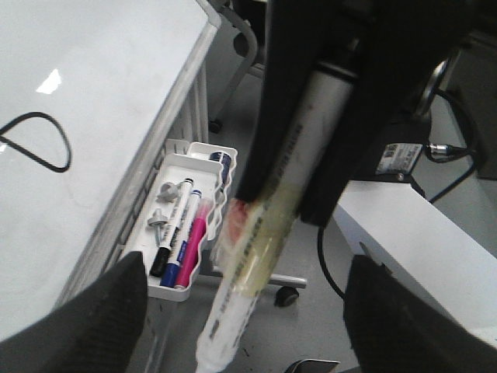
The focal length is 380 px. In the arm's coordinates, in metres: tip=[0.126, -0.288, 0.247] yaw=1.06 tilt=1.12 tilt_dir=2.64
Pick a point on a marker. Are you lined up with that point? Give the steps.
Marker: at (252, 280)
Going straight down, the gripper lands at: (245, 328)
Gap right in the image ≈ 0.003 m
Gap up in the image ≈ 0.012 m
Image right, in the arm's axes = (cos(yaw), sin(yaw)) = (cos(1.06), sin(1.06)) = (0.489, 0.872)
Image up, in the arm's axes = (-sin(yaw), cos(yaw)) = (-0.872, 0.489)
Move = gap right · image right + gap up · image up = 0.003 · (0.489, 0.872) + 0.012 · (-0.872, 0.489) = (-0.009, 0.008) m
Goal = tip + move = (0.126, -0.288) + (-0.009, 0.008) = (0.117, -0.280) m
Length of the move = √((-0.009)² + 0.008²) = 0.012 m
Lined up (within 0.02 m)? 0.012 < 0.02, so yes
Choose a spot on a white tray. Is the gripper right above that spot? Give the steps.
White tray: at (177, 293)
Going straight down, the gripper lands at: (245, 328)
Gap right in the image ≈ -0.070 m
Gap up in the image ≈ 0.134 m
Image right, in the arm's axes = (cos(yaw), sin(yaw)) = (cos(1.06), sin(1.06)) = (0.489, 0.872)
Image up, in the arm's axes = (-sin(yaw), cos(yaw)) = (-0.872, 0.489)
Move = gap right · image right + gap up · image up = -0.070 · (0.489, 0.872) + 0.134 · (-0.872, 0.489) = (-0.151, 0.004) m
Goal = tip + move = (0.126, -0.288) + (-0.151, 0.004) = (-0.025, -0.284) m
Length of the move = √((-0.151)² + 0.004²) = 0.151 m
Lined up (within 0.02 m)? 0.151 ≥ 0.02, so no
